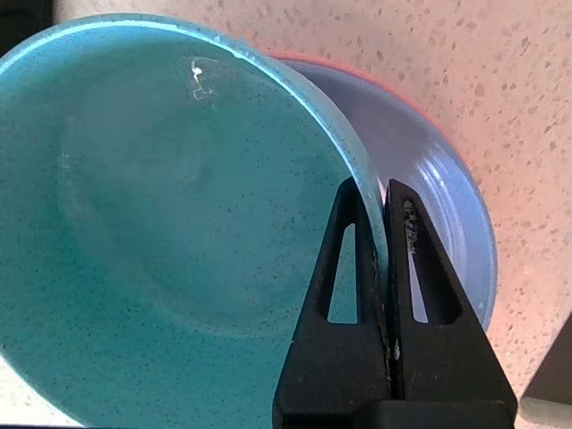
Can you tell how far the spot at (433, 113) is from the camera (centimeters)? 20.5 cm
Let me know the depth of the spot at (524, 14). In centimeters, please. 18.8 cm
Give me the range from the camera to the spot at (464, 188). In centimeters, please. 19.4 cm
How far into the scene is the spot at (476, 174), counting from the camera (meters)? 0.215 m
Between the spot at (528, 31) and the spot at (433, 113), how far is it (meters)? 0.055 m
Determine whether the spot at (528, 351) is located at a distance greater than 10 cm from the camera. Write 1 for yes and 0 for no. 1
